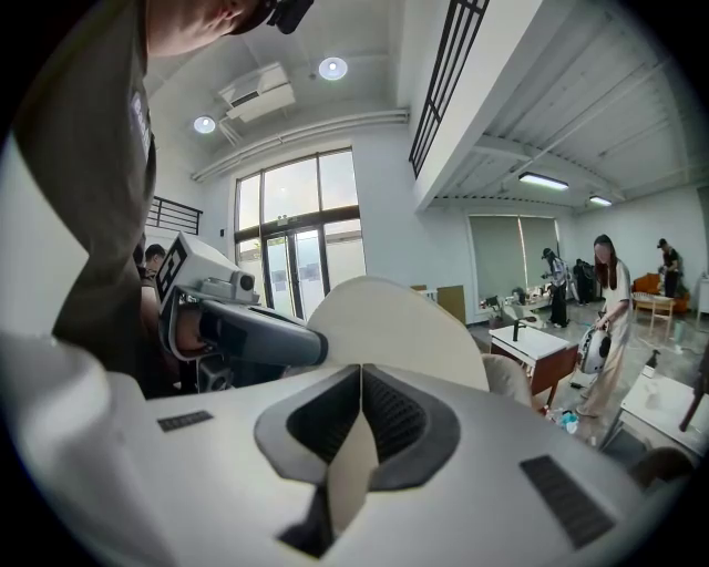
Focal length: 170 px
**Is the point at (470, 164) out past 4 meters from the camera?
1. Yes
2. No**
2

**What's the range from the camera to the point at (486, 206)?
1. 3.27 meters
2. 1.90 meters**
1

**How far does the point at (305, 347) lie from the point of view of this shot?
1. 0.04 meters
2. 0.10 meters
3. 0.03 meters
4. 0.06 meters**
2

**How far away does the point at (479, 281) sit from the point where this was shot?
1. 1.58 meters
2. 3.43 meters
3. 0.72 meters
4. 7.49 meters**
2

